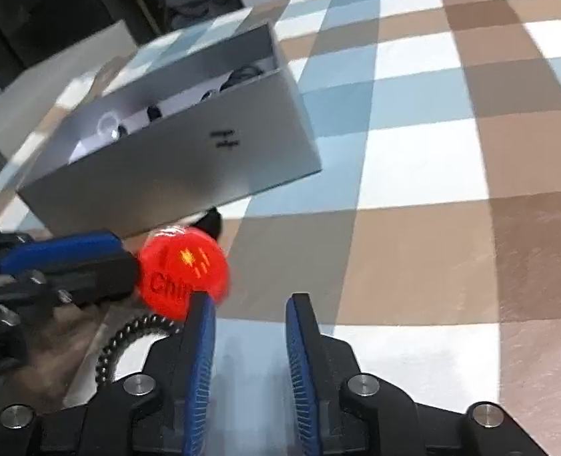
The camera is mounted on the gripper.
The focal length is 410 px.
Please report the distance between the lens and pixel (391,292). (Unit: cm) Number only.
16.1

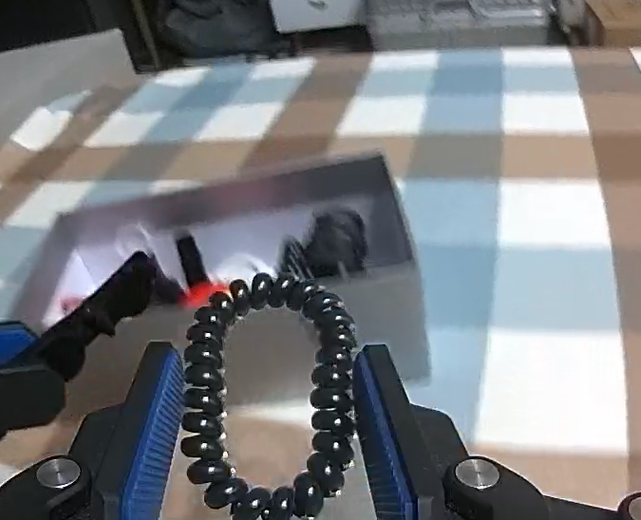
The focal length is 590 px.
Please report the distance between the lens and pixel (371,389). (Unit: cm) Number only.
10.8

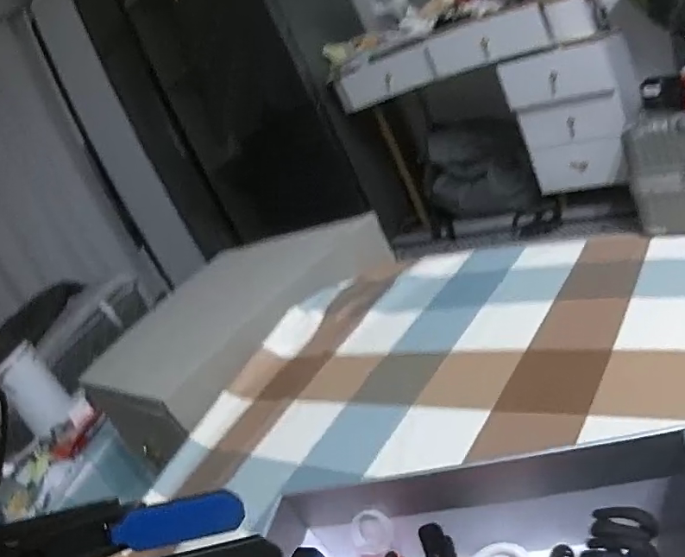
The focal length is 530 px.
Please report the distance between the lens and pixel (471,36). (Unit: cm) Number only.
151.0

